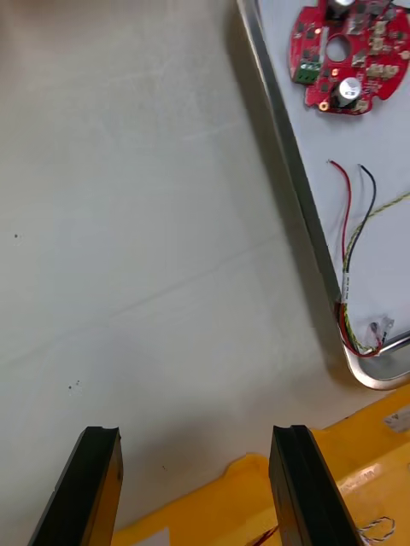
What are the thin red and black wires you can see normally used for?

They are used to carry electricity between components.

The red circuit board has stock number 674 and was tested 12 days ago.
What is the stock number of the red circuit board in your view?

Stock number 674

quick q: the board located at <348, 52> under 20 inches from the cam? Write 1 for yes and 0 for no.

1

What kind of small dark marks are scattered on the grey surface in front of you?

Specks

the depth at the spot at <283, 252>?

approx. 10.9 inches

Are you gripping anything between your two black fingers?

No, nothing is gripped.

